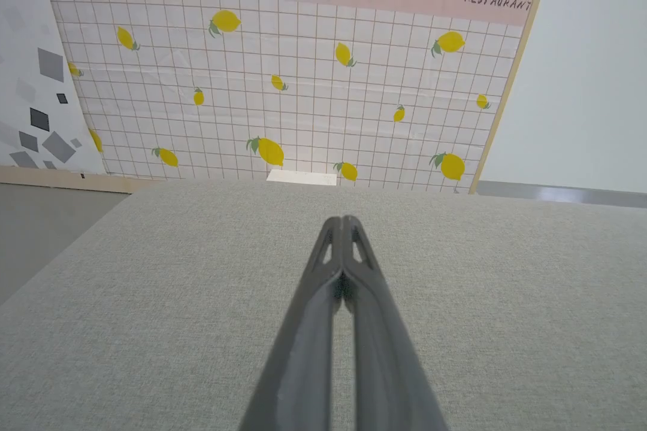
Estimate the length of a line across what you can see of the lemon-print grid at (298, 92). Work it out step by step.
True size ≈ 123.6 cm
Opposite edges: (76, 82), (498, 102)
Apparent size = sqrt((498 - 76)^2 + (102 - 82)^2) = 422 px
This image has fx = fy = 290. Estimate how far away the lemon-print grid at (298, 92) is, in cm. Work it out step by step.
Depth = focal length * true size / apparent size = 290 * 123.6 / 422 = 84.9 cm
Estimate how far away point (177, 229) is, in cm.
34.2
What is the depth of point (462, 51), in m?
0.77
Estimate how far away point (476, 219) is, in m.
0.38
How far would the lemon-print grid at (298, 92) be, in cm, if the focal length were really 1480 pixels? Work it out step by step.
Depth = focal length * true size / apparent size = 1480 * 123.6 / 422 = 433.5 cm
